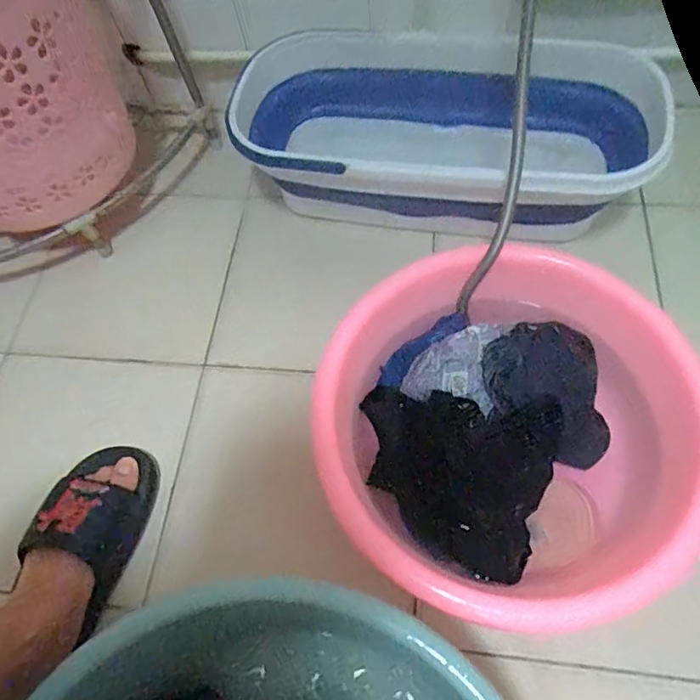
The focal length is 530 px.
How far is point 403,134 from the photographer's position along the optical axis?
0.79 metres

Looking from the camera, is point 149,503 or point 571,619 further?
point 149,503

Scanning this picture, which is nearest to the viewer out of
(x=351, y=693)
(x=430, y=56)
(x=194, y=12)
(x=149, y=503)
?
(x=351, y=693)

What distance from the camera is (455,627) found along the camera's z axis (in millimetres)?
553

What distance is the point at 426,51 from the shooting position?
28.74 inches

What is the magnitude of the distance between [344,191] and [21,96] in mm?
373

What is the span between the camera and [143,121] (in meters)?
0.86

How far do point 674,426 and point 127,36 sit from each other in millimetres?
956

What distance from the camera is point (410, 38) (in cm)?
73.6

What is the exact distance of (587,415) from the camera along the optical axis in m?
0.57

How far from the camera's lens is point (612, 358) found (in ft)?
1.89

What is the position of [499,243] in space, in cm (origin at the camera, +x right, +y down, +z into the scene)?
(16.3, -11.6, 57.2)

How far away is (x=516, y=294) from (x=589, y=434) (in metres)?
0.17

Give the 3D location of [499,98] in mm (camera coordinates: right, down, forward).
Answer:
(207, -348, 728)

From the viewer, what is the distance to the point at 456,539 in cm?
53.2

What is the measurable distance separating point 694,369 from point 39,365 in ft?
2.60

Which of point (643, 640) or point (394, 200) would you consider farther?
point (394, 200)

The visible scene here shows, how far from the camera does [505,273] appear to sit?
58.7 cm

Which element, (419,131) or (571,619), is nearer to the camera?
(571,619)

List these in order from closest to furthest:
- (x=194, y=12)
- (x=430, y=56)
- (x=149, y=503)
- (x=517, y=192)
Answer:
(x=517, y=192)
(x=149, y=503)
(x=430, y=56)
(x=194, y=12)

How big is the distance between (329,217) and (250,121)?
0.18 m

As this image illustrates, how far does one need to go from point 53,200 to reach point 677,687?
90.9 centimetres

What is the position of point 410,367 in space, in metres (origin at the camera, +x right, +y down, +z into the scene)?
(0.070, 0.020, 0.607)
